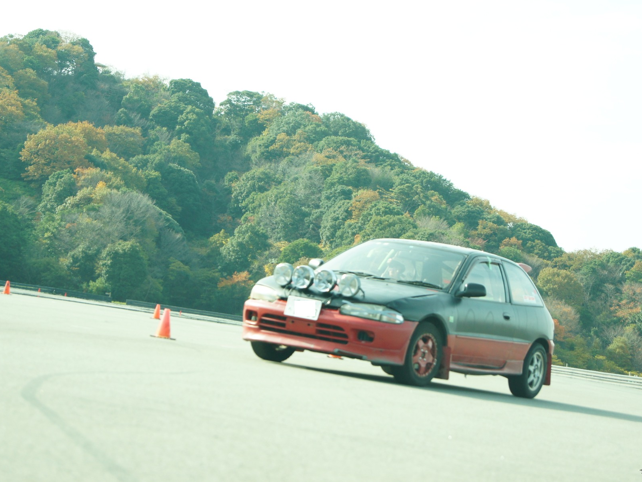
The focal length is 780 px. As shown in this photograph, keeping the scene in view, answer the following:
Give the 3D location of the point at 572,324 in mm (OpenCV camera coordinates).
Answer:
(22741, 7539, 70377)

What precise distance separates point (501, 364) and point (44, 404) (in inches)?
245

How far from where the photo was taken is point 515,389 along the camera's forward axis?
9769 millimetres

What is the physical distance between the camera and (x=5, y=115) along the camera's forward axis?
7632 cm

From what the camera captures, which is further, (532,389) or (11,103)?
(11,103)

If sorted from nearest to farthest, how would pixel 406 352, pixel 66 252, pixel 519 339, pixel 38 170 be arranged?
pixel 406 352, pixel 519 339, pixel 66 252, pixel 38 170

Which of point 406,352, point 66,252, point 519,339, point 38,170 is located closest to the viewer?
point 406,352

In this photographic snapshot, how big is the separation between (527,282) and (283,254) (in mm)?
65766

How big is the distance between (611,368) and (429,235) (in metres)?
18.8

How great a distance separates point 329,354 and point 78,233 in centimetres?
5609

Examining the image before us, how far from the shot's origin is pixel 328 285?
809 cm

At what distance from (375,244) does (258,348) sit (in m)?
1.98

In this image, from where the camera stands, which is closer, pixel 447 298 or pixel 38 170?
pixel 447 298

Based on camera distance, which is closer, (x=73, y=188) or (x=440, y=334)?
(x=440, y=334)

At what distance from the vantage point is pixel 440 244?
960cm

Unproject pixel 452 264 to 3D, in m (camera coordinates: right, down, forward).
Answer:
(1.54, 0.27, 9.13)

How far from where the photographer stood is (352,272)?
9.08 meters

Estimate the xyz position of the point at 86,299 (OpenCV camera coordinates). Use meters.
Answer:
(-12.87, 3.20, 42.98)

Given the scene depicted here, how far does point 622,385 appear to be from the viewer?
2813 centimetres

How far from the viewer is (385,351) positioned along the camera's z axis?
7.72 m

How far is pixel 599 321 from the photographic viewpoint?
2976 inches

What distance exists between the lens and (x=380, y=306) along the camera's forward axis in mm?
7862

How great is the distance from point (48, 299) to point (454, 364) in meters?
18.2
